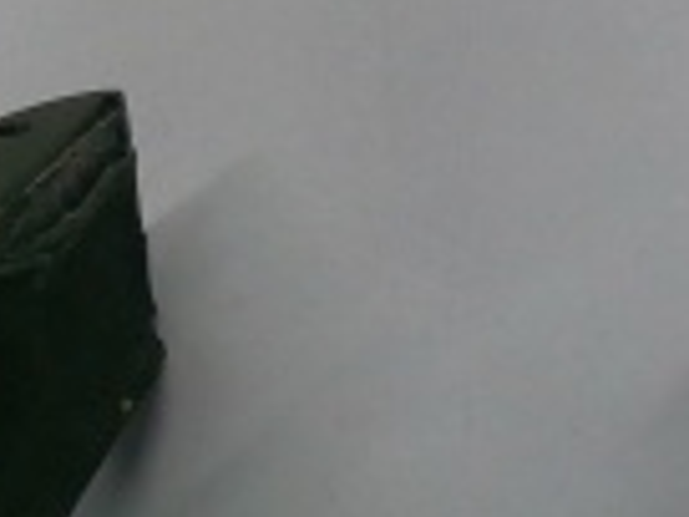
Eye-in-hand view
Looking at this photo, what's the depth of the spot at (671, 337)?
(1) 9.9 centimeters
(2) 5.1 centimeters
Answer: (1) 9.9 centimeters
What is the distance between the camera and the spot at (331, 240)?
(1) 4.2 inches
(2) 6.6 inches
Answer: (1) 4.2 inches
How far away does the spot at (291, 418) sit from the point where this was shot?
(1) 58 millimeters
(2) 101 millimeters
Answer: (2) 101 millimeters
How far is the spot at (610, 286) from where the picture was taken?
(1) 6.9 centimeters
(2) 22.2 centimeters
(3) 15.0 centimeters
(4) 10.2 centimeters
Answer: (4) 10.2 centimeters
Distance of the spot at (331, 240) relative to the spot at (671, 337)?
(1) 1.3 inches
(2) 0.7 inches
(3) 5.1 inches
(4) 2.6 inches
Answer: (1) 1.3 inches
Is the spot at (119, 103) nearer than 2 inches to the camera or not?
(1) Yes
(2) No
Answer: (2) No
